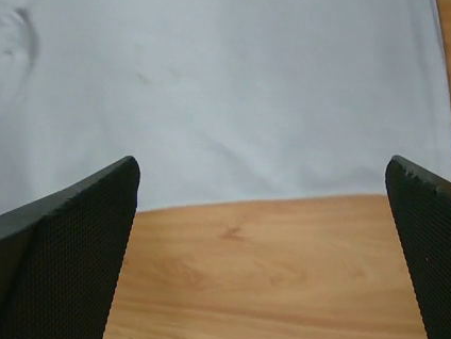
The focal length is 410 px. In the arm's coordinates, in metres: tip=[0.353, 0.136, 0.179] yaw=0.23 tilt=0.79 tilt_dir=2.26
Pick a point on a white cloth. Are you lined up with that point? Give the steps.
White cloth: at (220, 20)
Spot straight below the gripper: (356, 105)
Gap right in the picture ≈ -0.106 m
Gap up in the picture ≈ 0.060 m
Picture right, in the arm's axes = (cos(yaw), sin(yaw)) = (cos(0.23), sin(0.23)) = (0.974, 0.228)
Picture up, in the arm's axes = (-sin(yaw), cos(yaw)) = (-0.228, 0.974)
Move = gap right × picture right + gap up × picture up = -0.106 × (0.974, 0.228) + 0.060 × (-0.228, 0.974) = (-0.117, 0.034) m
New position = tip + move = (0.353, 0.136) + (-0.117, 0.034) = (0.236, 0.170) m
Length of the move = √((-0.117)² + 0.034²) = 0.122 m
Lined up (within 0.02 m)? 0.122 ≥ 0.02, so no
